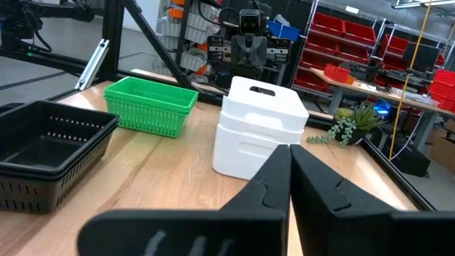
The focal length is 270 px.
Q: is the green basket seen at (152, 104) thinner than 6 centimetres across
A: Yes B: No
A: B: No
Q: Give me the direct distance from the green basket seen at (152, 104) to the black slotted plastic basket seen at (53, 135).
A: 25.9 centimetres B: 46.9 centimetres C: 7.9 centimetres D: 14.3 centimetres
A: D: 14.3 centimetres
